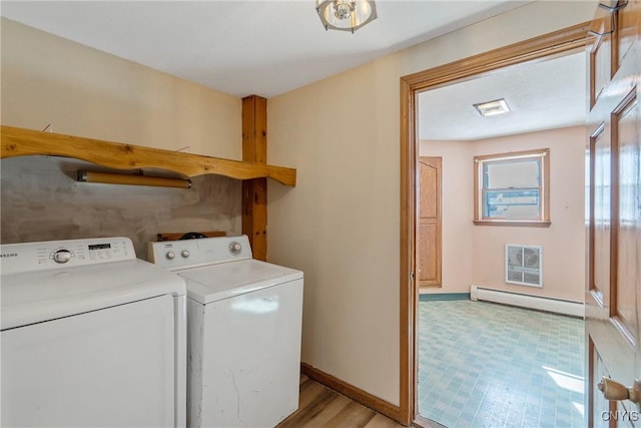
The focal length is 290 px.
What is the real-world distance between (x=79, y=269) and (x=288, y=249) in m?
1.31

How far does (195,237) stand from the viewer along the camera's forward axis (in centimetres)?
211

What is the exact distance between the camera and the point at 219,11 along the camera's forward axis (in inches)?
54.6

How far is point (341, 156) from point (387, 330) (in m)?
1.16

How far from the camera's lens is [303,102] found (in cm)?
224

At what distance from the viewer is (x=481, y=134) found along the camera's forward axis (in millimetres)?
3816

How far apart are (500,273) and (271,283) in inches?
143

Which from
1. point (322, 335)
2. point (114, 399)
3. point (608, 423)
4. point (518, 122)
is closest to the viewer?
point (608, 423)

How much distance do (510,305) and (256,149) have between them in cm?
373

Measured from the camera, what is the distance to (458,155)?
416 centimetres

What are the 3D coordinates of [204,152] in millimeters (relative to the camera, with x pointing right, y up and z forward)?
(-903, 477, 2285)

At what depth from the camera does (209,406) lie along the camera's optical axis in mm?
1371

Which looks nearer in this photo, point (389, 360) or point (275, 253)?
point (389, 360)

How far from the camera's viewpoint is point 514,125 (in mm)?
3414

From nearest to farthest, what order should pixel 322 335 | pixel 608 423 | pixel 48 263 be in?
pixel 608 423 < pixel 48 263 < pixel 322 335

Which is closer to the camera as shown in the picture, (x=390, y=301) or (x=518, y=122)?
(x=390, y=301)

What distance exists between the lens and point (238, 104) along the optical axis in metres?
2.49

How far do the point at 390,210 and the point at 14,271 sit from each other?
1827mm

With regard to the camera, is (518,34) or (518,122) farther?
(518,122)

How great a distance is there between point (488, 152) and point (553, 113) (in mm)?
1083

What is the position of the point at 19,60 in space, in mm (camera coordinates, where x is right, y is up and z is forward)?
(-1529, 778, 1486)

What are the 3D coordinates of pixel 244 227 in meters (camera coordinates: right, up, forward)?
(-0.65, -0.11, 2.50)

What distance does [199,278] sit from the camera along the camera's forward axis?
160 centimetres
